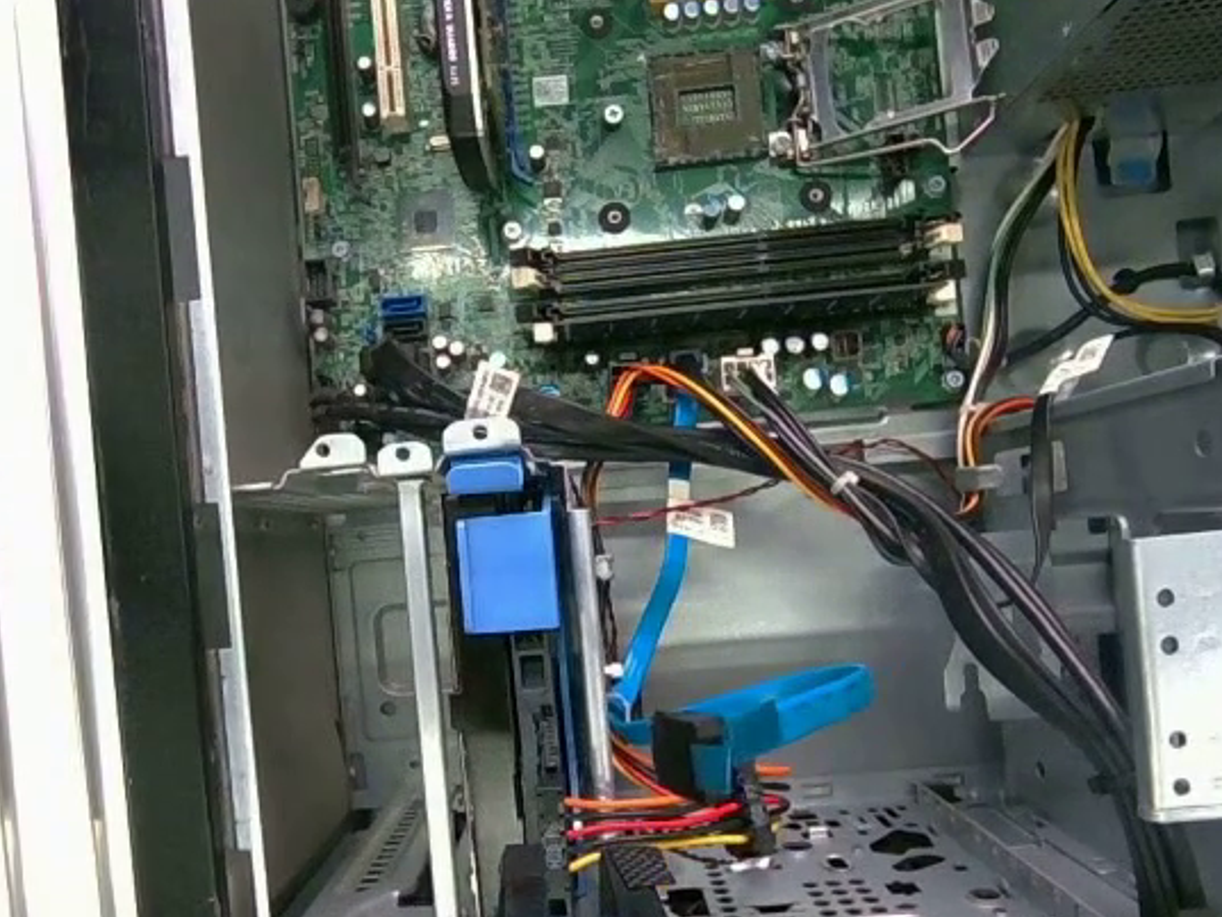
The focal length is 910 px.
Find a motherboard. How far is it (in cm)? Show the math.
Pixel: (565, 183)
Edge pixels: (299, 197), (954, 197)
Size in pixels = 954 - 299 = 655 px
Physical size ~ 24.7 cm
Depth = focal length * physical size / size in pixels = 910 * 24.7 / 655 = 34.3 cm
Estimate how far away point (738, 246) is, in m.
0.331
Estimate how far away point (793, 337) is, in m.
0.326
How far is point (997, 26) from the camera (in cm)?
30.1
